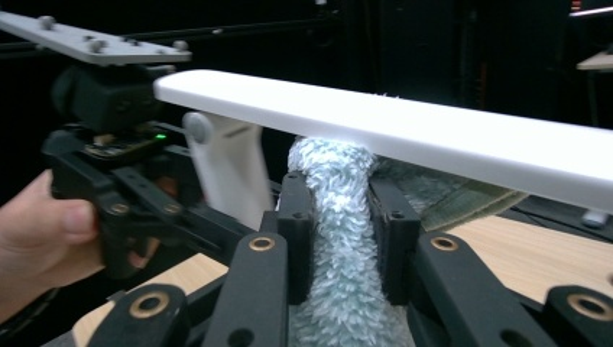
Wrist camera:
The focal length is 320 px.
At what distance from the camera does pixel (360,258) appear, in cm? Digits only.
8.4
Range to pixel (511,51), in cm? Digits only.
171.1
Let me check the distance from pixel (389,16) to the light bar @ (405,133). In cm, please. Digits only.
171.1
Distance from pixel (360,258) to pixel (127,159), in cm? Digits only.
15.6
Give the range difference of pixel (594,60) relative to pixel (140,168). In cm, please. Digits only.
114.3
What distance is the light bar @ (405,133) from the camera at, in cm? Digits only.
10.4
